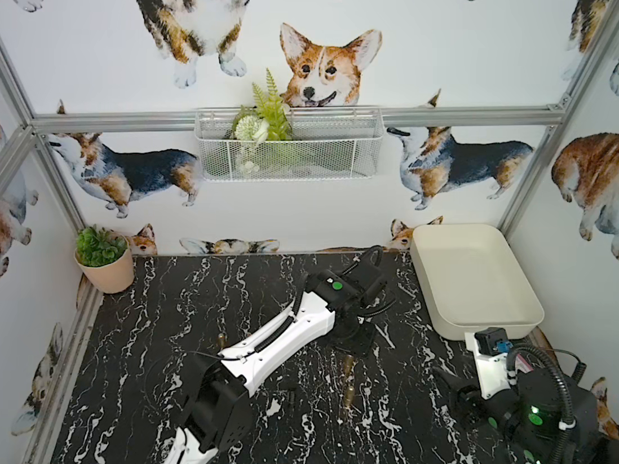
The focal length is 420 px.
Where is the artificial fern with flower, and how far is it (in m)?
(265, 121), 0.832 m
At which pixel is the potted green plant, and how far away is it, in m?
(104, 254), 1.055 m
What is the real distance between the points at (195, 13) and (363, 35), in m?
0.330
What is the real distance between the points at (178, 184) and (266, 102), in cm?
38.2
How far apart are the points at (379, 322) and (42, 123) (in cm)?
91.4
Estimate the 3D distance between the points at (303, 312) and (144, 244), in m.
0.792
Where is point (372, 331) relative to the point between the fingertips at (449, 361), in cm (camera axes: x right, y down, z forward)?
-9.6, -3.6, 12.2
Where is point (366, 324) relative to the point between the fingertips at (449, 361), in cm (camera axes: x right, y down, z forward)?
-10.4, -4.9, 13.0
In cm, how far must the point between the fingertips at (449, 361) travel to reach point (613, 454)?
23.7
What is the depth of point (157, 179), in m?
1.080
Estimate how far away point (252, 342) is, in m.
0.581
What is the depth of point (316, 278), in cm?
65.6
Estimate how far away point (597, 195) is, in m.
0.888
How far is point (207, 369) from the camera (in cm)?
55.3
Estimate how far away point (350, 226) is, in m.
1.218
